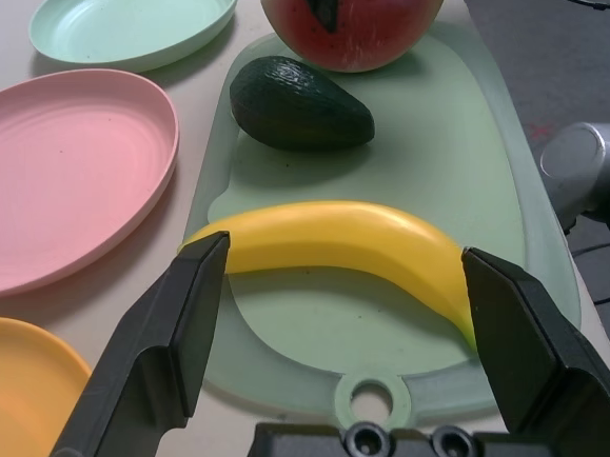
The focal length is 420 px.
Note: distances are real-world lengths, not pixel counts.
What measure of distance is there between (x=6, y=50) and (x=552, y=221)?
1.607ft

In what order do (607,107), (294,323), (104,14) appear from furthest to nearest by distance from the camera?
(607,107), (104,14), (294,323)

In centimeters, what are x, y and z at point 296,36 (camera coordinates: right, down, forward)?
(-0.6, -13.7, 29.6)

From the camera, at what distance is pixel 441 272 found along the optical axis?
18.1 centimetres

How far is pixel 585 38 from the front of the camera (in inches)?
58.72

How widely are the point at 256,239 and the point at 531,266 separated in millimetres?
139

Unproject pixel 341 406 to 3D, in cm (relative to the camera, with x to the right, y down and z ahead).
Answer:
(1.5, 7.5, 17.3)

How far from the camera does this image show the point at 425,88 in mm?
296

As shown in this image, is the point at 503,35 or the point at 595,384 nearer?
the point at 595,384

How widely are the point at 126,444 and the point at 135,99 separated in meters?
0.289

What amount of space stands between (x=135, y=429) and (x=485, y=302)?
0.087 m

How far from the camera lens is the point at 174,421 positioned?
9.0 cm

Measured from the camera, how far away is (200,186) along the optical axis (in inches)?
10.53

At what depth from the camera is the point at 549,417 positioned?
82 millimetres

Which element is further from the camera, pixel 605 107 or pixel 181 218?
pixel 605 107

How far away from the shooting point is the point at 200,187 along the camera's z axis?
26.8 centimetres

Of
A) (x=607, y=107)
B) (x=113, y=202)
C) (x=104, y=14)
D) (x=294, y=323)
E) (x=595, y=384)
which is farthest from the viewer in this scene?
(x=607, y=107)

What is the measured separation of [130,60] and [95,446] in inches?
12.92

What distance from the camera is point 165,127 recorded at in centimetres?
28.7

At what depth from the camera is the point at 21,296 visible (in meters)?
0.234

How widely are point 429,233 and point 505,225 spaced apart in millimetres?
60

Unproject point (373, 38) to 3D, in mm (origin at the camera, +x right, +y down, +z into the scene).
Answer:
(48, -134, 291)
